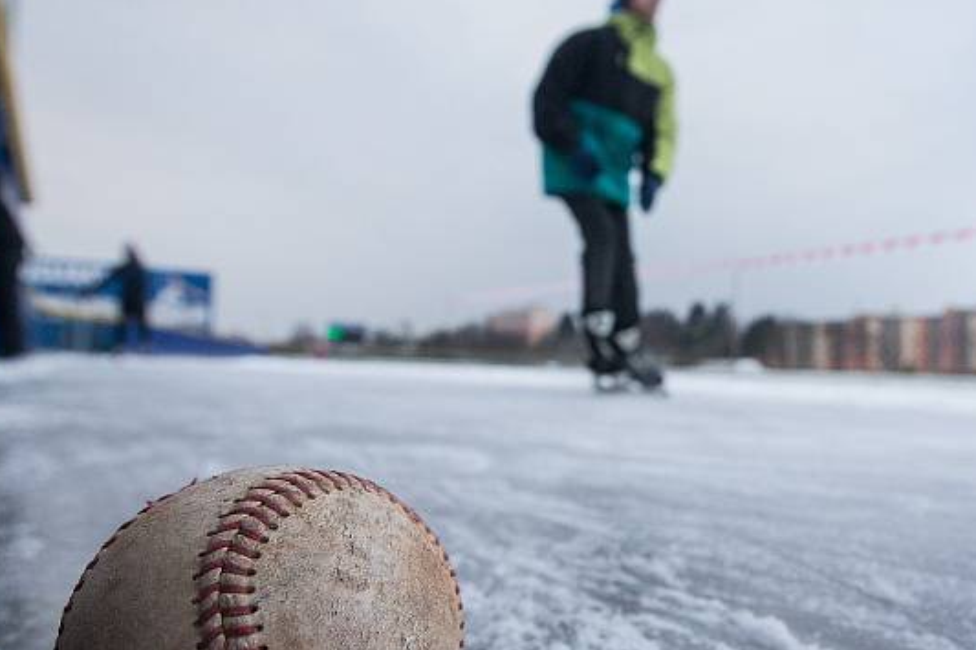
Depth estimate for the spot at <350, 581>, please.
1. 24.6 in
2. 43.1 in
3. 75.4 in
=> 2
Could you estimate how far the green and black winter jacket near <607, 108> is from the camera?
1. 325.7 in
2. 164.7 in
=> 2
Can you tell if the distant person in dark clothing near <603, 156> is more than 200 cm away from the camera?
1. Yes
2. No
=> 1
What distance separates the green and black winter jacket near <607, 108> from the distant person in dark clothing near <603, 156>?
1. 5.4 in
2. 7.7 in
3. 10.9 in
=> 2
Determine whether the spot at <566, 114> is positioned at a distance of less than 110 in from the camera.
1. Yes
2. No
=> 2
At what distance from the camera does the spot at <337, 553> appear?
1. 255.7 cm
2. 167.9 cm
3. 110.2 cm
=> 3
